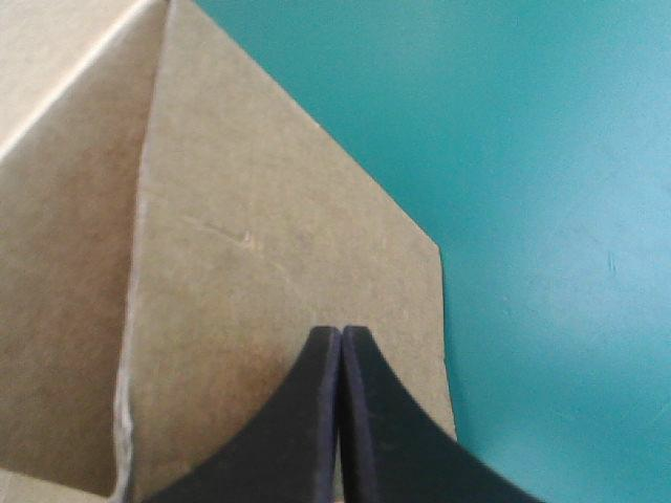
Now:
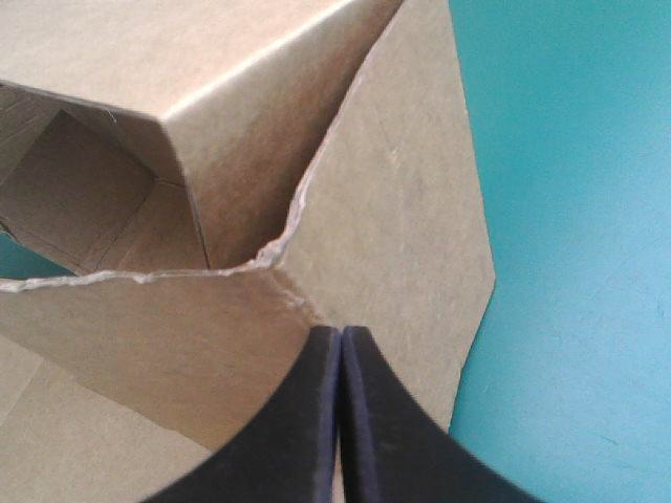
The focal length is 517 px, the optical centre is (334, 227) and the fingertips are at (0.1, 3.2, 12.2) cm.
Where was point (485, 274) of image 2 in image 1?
[427, 254]
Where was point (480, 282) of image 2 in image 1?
[425, 266]
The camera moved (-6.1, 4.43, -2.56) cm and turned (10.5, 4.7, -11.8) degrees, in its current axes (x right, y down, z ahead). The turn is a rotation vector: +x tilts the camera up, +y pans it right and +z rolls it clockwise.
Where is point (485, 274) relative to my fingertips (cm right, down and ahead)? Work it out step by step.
Same point in image 1: (427, 254)
Lens distortion: small
With the camera's turn undone = (427, 254) rotated by (-10.5, -4.7, 11.8) degrees = (369, 364)
Disparity in x = 369 - 485 = -116 px
Pixels from centre = 369 - 334 = 35 px
Depth = (focal length · move right - pixels from centre · move ahead) / disparity = (517 · (-6.1) - 35 · (-2.56)) / (-116) = (-3153.7 - (-89.6)) / (-116) = -3064.1 / (-116) = 26.4 cm
Right of the camera = (x - centre x) · depth / focal length = (485 - 334) · 26.4 / 517 = 7.7 cm
Down from the camera = (y - centre y) · depth / focal length = (274 - 227) · 26.4 / 517 = 2.4 cm
Offset = (right, down, depth) - fingertips = (7.7, 2.4, 26.4) - (0.1, 3.2, 12.2) = (7.6, -0.8, 14.2) cm
Between the fingers? no
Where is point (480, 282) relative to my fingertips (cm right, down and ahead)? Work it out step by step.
Same point in image 1: (425, 266)
Lens distortion: small
With the camera's turn undone = (425, 266) rotated by (-10.5, -4.7, 11.8) degrees = (364, 376)
Disparity in x = 364 - 480 = -116 px
Pixels from centre = 364 - 334 = 30 px
Depth = (focal length · move right - pixels from centre · move ahead) / disparity = (517 · (-6.1) - 30 · (-2.56)) / (-116) = (-3153.7 - (-76.8)) / (-116) = -3076.9 / (-116) = 26.5 cm
Right of the camera = (x - centre x) · depth / focal length = (480 - 334) · 26.5 / 517 = 7.5 cm
Down from the camera = (y - centre y) · depth / focal length = (282 - 227) · 26.5 / 517 = 2.8 cm
Offset = (right, down, depth) - fingertips = (7.5, 2.8, 26.5) - (0.1, 3.2, 12.2) = (7.4, -0.4, 14.3) cm
Between the fingers? no
